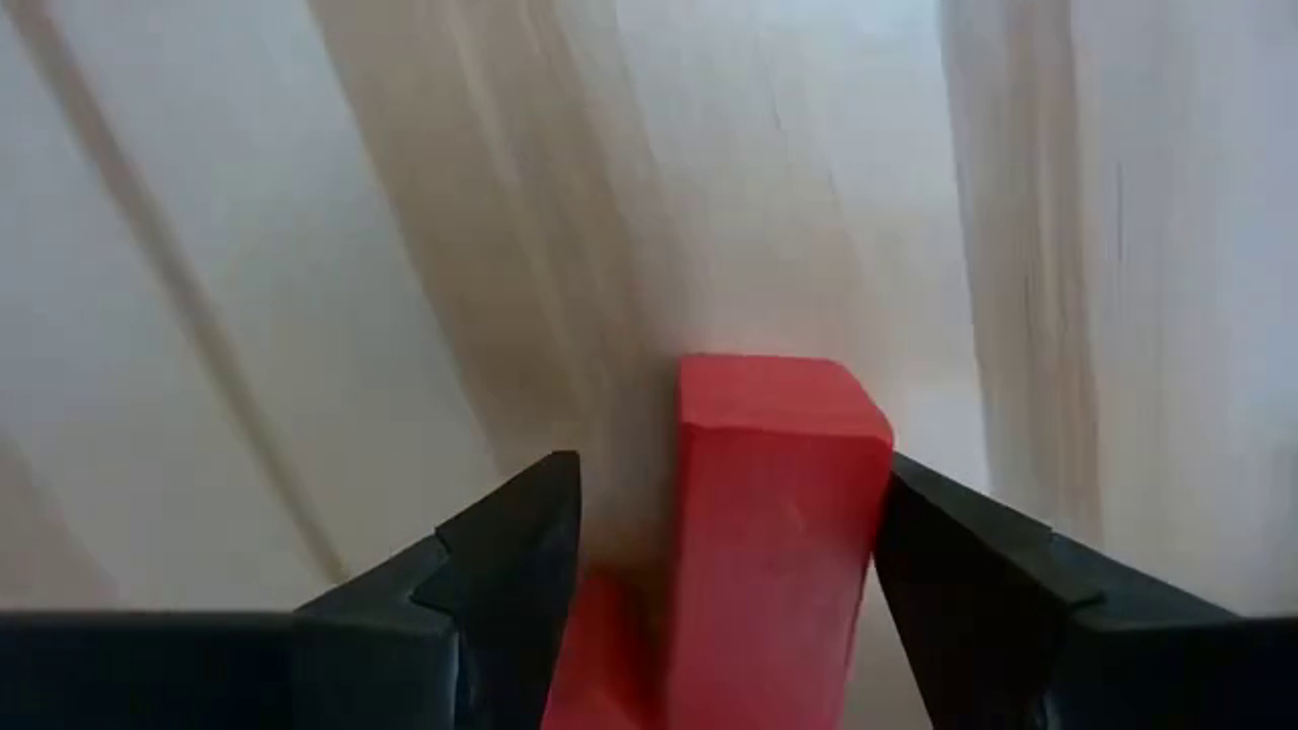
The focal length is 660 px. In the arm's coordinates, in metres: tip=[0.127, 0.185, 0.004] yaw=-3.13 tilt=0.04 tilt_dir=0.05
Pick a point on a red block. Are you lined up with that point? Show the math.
Red block: at (779, 509)
Where the gripper would land: (722, 478)
Offset right in the image ~ 0.006 m
Offset up in the image ~ 0.006 m (as if seen from straight overhead; perspective puts the point's pixel below the landing spot)
Image right, in the arm's axes = (cos(yaw), sin(yaw)) = (cos(-3.13), sin(-3.13)) = (-1.000, -0.012)
Image up, in the arm's axes = (-sin(yaw), cos(yaw)) = (0.012, -1.000)
Move = offset right * image right + offset up * image up = 0.006 * (-1.000, -0.012) + 0.006 * (0.012, -1.000) = (-0.006, -0.006) m
New position = tip + move = (0.127, 0.185) + (-0.006, -0.006) = (0.121, 0.179) m
Length of the move = sqrt((-0.006)**2 + (-0.006)**2) = 0.008 m
Lined up (within 0.02 m)? 0.008 < 0.02, so yes
